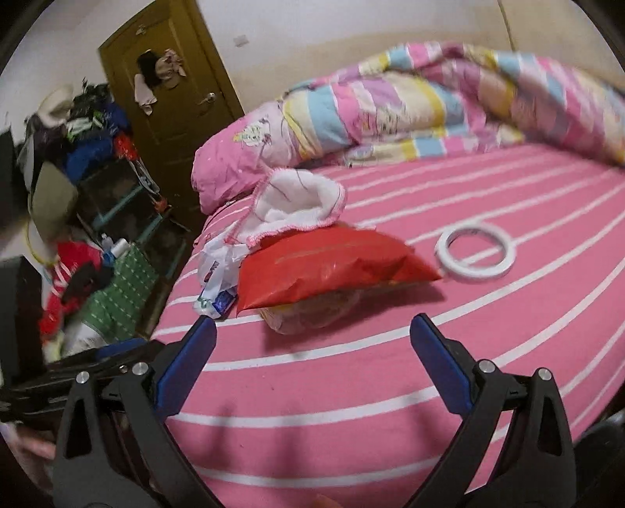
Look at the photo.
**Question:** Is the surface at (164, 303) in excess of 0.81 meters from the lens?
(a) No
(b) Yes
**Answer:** (b)

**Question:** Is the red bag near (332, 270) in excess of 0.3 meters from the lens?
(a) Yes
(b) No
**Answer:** (b)

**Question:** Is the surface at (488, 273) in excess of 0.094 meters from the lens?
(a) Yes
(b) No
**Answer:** (a)

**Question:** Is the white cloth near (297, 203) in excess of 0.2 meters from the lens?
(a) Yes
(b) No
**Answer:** (a)

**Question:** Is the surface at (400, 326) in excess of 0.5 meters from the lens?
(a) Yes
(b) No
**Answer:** (b)

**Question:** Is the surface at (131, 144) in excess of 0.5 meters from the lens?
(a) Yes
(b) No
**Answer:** (a)

